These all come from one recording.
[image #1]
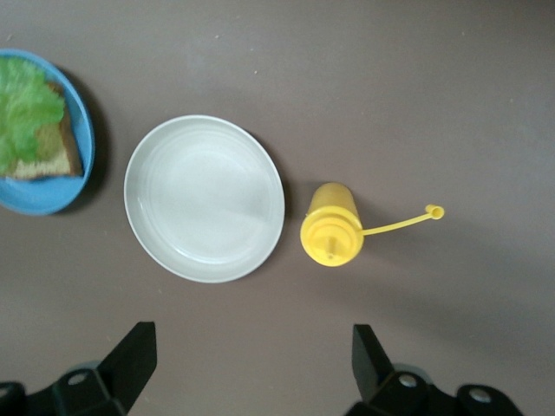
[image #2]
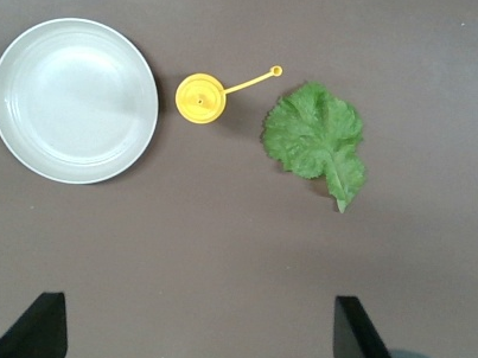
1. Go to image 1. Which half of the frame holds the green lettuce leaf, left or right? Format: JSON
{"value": "left"}
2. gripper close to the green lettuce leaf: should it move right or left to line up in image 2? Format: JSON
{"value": "right"}
